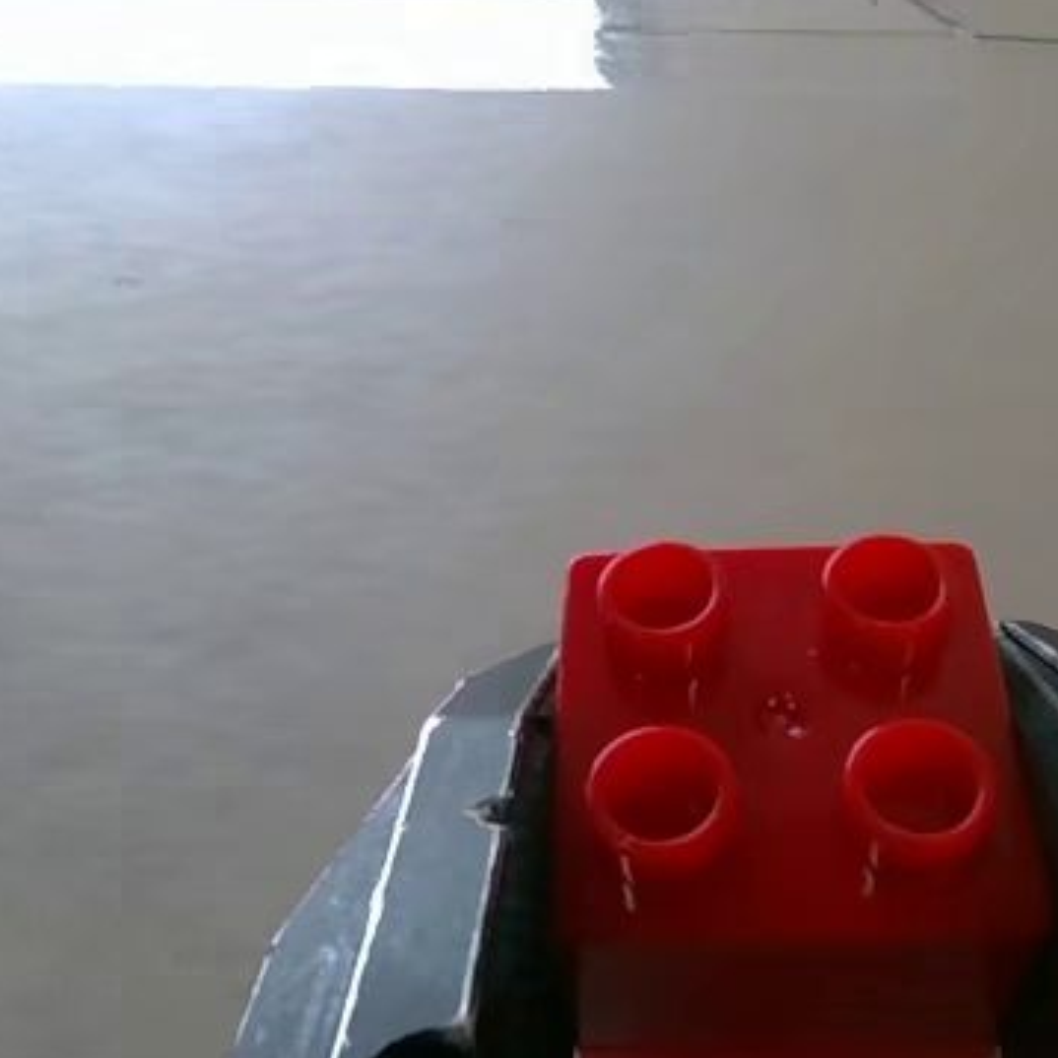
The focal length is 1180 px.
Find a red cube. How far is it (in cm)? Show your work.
Pixel: (784, 802)
Edge pixels: (558, 837), (1033, 823)
Apparent size = √((1033 - 558)² + (837 - 823)²) = 475 px
True size ≈ 3.0 cm
Distance = focal length · true size / apparent size = 1180 · 3.0 / 475 = 7.5 cm
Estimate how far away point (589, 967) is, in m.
0.072
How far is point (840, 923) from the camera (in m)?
0.070
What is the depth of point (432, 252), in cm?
17.1
